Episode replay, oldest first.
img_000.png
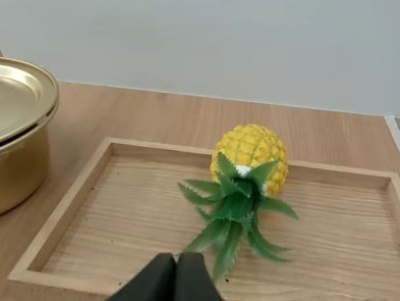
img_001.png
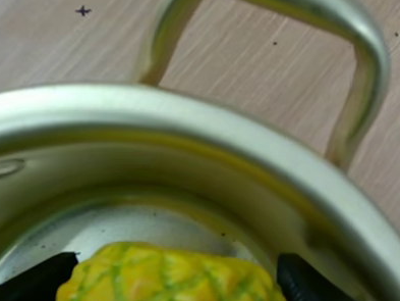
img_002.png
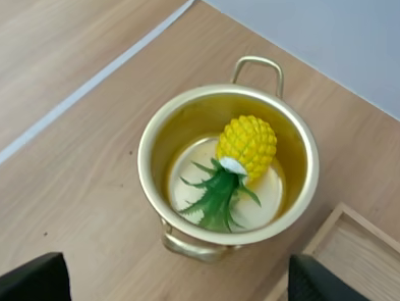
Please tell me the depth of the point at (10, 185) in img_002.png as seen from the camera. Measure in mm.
430
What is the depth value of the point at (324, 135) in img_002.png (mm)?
455
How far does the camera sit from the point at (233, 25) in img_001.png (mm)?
168
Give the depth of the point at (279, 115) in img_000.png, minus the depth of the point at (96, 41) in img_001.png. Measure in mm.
295
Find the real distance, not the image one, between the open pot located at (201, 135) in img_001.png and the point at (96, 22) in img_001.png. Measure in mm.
102
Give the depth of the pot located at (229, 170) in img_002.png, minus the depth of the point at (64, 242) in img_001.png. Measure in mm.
235
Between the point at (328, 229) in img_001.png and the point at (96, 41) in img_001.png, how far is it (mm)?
120
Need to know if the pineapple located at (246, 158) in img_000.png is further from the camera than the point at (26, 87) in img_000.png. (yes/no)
no
